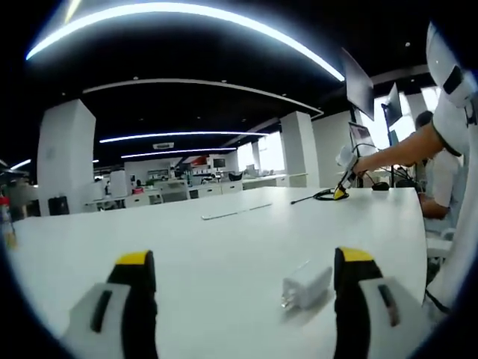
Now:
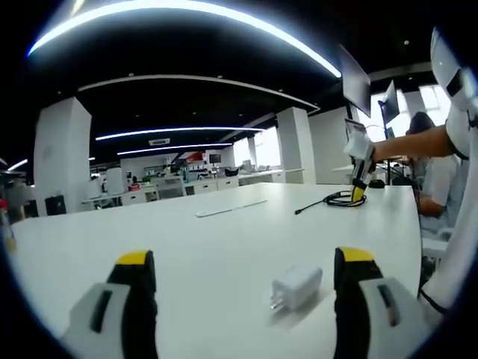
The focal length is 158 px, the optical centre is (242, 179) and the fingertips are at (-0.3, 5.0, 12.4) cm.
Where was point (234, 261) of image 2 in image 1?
[241, 262]
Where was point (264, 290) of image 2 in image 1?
[273, 290]
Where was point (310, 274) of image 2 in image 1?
[320, 273]
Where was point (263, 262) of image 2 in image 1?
[270, 263]
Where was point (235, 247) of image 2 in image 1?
[242, 249]
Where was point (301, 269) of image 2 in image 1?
[311, 268]
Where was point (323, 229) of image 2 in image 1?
[329, 231]
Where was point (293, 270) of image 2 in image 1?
[302, 269]
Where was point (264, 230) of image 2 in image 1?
[270, 232]
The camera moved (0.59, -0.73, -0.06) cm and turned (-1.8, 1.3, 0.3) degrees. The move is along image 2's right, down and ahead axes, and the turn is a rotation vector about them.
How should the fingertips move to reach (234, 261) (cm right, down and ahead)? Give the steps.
In image 1: (241, 262)
Lens distortion: small
With the camera's turn undone = (241, 262) rotated by (1.8, -1.3, -0.3) degrees = (238, 256)
Shift in y = 256 - 261 = -5 px, too small to triangulate
Depth by eye ≈ 23.2 cm
Right of the camera ≈ -1.3 cm
Down from the camera ≈ 13.4 cm
Offset = (right, down, depth) - fingertips = (-1.3, 13.4, 23.2) - (-0.3, 5.0, 12.4) = (-1.0, 8.4, 10.8) cm
Is that point where the fingertips would close? no
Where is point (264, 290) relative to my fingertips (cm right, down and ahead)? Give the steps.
In image 1: (273, 290)
Lens distortion: too large to triangulate
Depth by eye ≈ 15.4 cm
Right of the camera ≈ 2.6 cm
Down from the camera ≈ 13.4 cm
Offset = (right, down, depth) - fingertips = (2.6, 13.4, 15.4) - (-0.3, 5.0, 12.4) = (2.9, 8.4, 3.0) cm
Is that point where the fingertips would close? no
